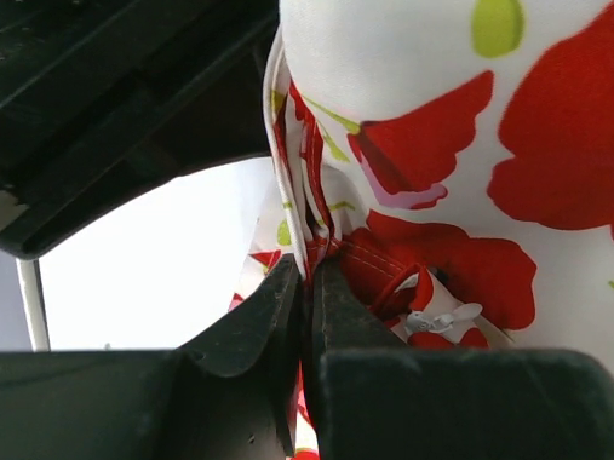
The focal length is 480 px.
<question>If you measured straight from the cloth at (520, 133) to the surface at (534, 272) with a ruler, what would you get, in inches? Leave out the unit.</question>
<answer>1.7</answer>
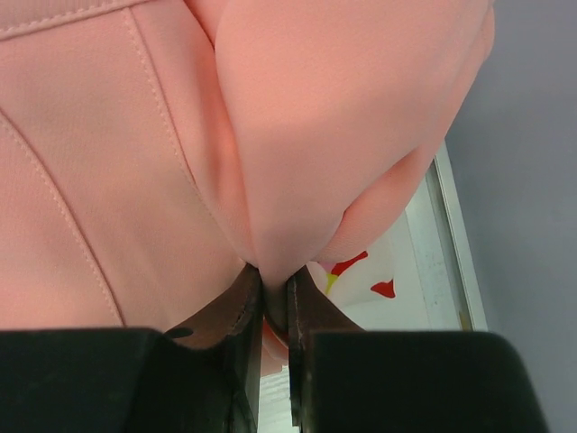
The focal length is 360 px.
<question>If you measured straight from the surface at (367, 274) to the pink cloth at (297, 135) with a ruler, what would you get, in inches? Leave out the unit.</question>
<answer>4.2</answer>
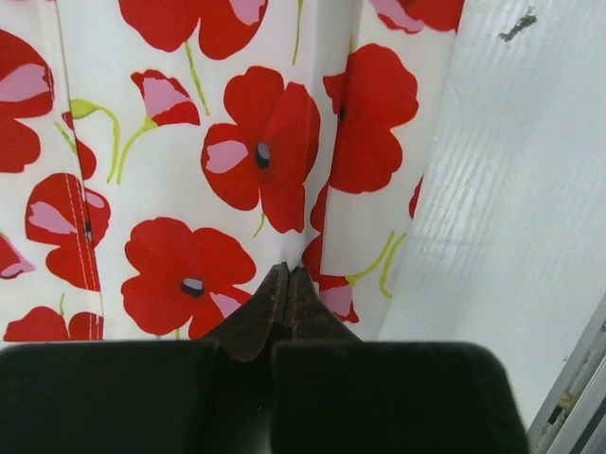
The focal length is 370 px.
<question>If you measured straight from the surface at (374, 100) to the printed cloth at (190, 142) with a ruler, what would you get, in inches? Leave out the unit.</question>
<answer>2.9</answer>
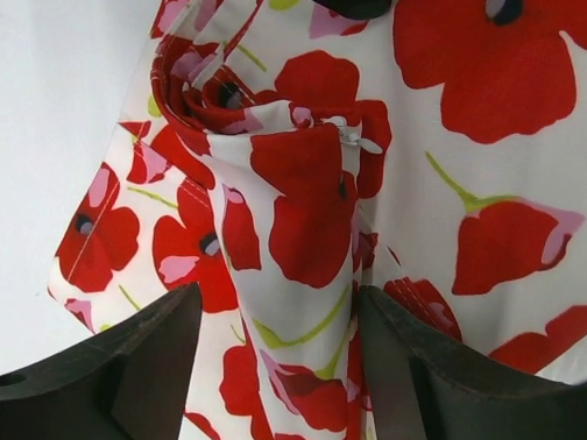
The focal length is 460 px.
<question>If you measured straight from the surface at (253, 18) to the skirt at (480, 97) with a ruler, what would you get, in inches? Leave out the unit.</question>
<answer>3.3</answer>
